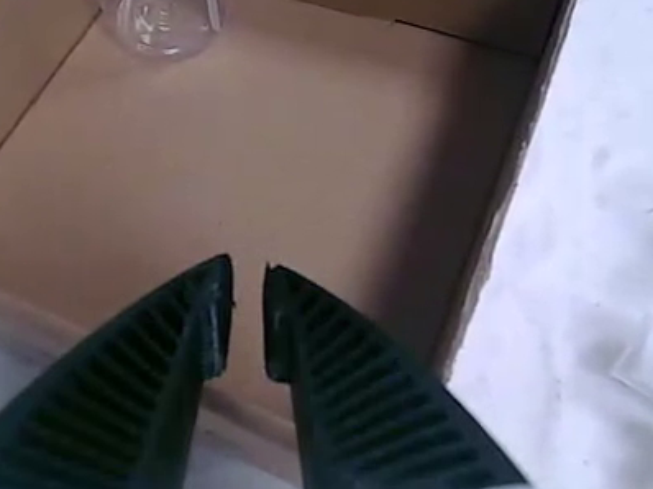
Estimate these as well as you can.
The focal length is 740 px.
Can you tell if the surface at (516, 271) is closer to the camera than the surface at (155, 443)?
no

Where along the depth axis is the surface at (602, 306), counting from the camera?
8.3 inches

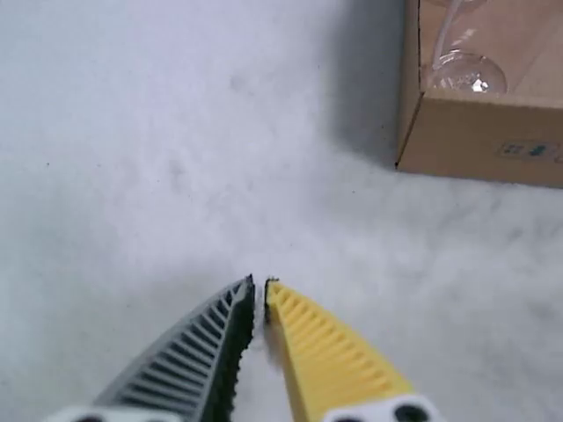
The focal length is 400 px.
Can you tell if the surface at (271, 204) is closer to the camera than the box wall at (475, 133)?
no

Where along the depth axis is the surface at (295, 45), counting from the camera?
8.3 inches

